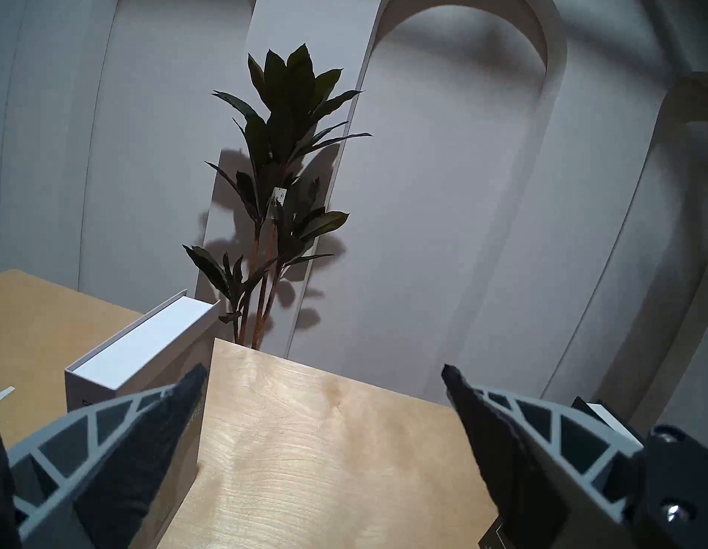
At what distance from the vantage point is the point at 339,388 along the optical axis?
749mm

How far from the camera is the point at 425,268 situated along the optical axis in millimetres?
1814

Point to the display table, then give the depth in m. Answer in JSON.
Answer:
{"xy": [327, 460], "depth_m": 0.552}

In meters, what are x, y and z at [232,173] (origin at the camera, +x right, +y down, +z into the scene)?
(-0.526, -0.440, 1.534)

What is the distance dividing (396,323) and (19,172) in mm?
2106

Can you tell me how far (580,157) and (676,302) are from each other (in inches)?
43.51

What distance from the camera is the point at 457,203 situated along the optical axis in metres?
1.725

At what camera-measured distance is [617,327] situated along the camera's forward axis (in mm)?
1861

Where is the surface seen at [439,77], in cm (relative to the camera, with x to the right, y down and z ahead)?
(38.8, -88.2, 158.7)

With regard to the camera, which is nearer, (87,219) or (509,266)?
(509,266)

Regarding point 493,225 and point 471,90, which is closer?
point 471,90

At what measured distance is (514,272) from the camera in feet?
5.288

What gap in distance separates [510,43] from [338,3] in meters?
0.785

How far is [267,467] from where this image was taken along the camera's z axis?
1.654ft

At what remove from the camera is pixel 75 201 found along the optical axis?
1.686 meters

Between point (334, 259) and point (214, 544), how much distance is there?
150.8 centimetres

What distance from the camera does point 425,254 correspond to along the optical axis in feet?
5.887

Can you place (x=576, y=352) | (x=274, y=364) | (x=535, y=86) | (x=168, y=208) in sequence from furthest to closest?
1. (x=576, y=352)
2. (x=168, y=208)
3. (x=535, y=86)
4. (x=274, y=364)
